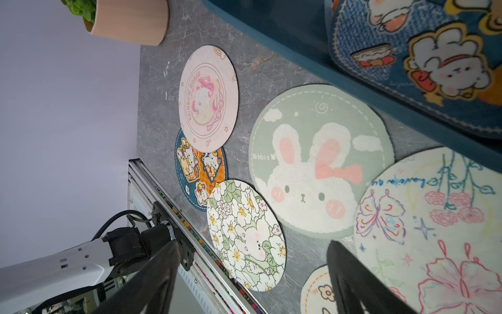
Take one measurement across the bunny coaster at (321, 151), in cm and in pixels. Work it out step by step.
True span ~ 15.2 cm
Opposite edges: (255, 122), (366, 188)
Apparent span = sqrt((366 - 255)**2 + (188 - 122)**2) = 129 px
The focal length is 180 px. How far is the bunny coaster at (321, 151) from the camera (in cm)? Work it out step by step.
Depth = focal length * true span / apparent span = 180 * 15.2 / 129 = 21.2 cm
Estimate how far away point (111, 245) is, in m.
0.345
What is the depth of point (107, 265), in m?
0.317
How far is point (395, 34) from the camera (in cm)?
14.4
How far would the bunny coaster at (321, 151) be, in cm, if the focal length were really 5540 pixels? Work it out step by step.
Depth = focal length * true span / apparent span = 5540 * 15.2 / 129 = 652.8 cm
